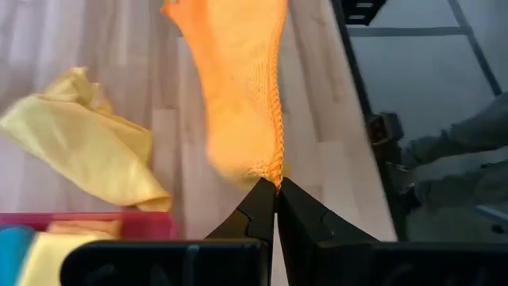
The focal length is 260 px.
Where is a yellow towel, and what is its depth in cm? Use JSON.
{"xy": [60, 122], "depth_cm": 33.1}
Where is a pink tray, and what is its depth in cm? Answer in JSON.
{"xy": [147, 226], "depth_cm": 36.0}
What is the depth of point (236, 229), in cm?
6.2
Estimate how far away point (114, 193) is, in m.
0.358
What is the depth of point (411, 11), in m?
1.829
